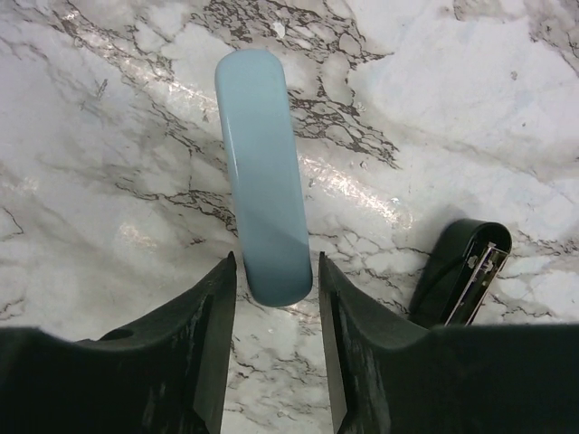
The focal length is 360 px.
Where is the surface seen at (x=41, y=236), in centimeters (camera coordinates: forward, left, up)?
(17.3, 12.3, -0.9)

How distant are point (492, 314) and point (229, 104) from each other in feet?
0.672

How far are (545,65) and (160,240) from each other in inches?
9.02

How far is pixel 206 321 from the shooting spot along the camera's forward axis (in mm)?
91

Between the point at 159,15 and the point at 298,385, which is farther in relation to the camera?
the point at 298,385

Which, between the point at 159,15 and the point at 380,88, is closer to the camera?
the point at 159,15

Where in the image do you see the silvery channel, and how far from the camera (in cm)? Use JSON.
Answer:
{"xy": [476, 277], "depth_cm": 18.2}

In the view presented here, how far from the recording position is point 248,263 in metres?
0.142

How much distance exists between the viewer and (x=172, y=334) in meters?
0.072

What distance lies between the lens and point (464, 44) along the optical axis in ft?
0.605

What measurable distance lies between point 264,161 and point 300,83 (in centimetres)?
6.1

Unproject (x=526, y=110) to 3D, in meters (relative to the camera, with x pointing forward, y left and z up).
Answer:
(0.198, -0.132, 0.061)

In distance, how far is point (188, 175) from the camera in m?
0.177

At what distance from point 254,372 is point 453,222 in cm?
14.5

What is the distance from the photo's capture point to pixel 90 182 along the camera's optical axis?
0.561 feet

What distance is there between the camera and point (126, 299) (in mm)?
186

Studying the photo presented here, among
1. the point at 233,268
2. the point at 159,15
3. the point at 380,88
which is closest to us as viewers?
the point at 233,268

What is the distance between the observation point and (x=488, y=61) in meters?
0.188
